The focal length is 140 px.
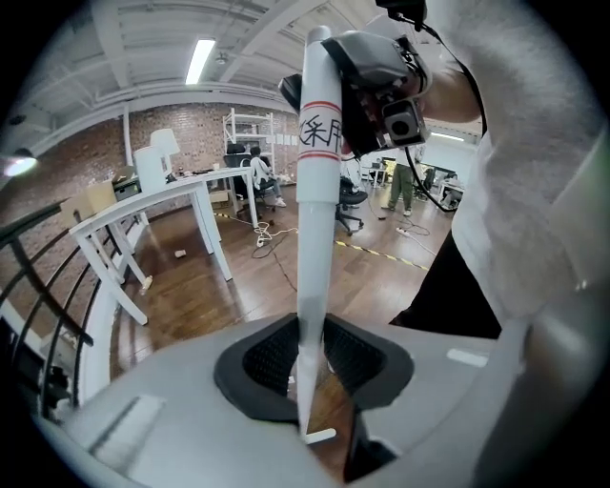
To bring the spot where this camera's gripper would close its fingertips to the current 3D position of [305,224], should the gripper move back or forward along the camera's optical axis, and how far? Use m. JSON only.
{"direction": "back", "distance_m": 0.021}

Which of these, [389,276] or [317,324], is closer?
[317,324]

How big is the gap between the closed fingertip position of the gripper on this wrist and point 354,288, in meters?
1.01

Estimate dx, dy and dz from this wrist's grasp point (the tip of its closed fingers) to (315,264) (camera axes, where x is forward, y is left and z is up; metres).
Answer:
(-0.017, 0.003, 0.039)

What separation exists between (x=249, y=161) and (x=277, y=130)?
263.8 cm

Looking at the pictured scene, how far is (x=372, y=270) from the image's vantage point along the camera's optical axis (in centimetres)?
117.9

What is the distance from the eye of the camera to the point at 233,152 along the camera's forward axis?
2.08 metres

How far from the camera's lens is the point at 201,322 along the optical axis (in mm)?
716

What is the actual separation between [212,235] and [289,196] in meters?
2.69

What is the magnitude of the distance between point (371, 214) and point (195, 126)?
4123 millimetres

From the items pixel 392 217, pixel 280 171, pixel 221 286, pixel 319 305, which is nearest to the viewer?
pixel 319 305

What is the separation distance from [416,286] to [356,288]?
0.53 metres

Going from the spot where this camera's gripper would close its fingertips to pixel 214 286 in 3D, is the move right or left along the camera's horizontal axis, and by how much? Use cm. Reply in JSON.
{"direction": "left", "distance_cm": 72.6}

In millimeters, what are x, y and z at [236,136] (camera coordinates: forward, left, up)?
(2500, 1509, 2258)

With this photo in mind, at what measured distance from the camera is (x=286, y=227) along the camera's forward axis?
6.170 ft

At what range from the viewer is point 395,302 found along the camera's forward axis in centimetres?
88.4

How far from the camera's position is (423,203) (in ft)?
11.54

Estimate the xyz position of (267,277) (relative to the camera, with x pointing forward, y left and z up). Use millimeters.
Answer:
(1096, 316, -280)

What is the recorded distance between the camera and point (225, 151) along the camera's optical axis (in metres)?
2.89

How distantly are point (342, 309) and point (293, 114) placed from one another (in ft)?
17.60

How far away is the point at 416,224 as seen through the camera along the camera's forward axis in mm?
2096

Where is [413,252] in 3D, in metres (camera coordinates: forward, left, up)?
(1.410, -1.182, -0.110)

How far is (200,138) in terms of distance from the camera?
2378mm

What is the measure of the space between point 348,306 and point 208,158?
3.93 metres

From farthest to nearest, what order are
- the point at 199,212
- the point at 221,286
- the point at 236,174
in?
the point at 236,174 → the point at 199,212 → the point at 221,286

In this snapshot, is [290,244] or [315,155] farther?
[290,244]

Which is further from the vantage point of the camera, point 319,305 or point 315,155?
point 319,305
